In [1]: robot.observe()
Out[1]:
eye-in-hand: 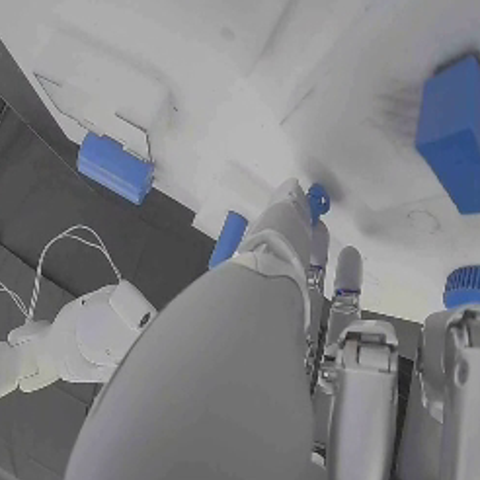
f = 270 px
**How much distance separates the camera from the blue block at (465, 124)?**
1.4 inches

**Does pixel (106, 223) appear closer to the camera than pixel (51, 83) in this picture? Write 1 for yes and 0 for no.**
0

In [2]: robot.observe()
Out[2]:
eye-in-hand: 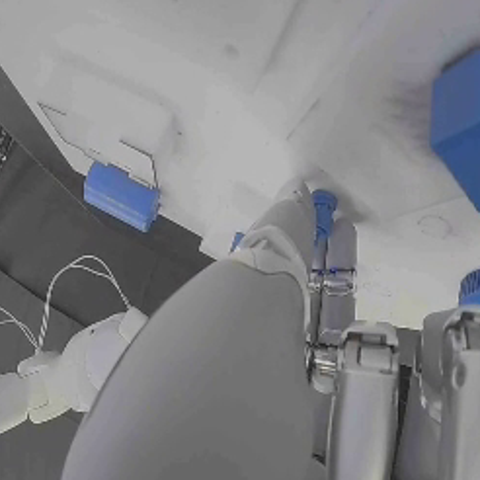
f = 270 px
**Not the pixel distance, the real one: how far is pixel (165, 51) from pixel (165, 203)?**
6.7 inches

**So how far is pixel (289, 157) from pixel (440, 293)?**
5.0 inches

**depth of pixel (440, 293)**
5.7 inches

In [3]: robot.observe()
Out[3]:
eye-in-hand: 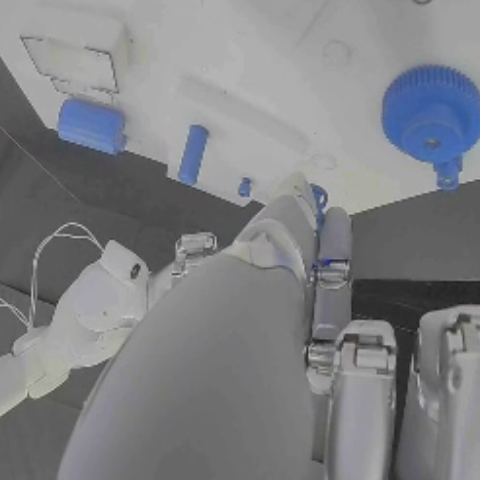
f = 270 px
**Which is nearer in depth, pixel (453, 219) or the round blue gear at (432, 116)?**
the round blue gear at (432, 116)

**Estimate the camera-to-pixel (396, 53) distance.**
4.5 inches

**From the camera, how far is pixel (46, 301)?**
40.7 inches

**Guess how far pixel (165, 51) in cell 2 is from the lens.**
3.4 inches

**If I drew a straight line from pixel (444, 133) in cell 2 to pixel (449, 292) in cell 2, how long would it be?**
5.6 inches

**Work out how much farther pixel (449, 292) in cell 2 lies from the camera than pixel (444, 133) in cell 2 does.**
3.8 inches

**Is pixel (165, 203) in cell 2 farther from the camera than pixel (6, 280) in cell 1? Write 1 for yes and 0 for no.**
0

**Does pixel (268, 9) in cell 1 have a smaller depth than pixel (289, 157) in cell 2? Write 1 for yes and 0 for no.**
1

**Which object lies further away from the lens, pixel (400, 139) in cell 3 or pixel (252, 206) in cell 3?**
pixel (252, 206) in cell 3

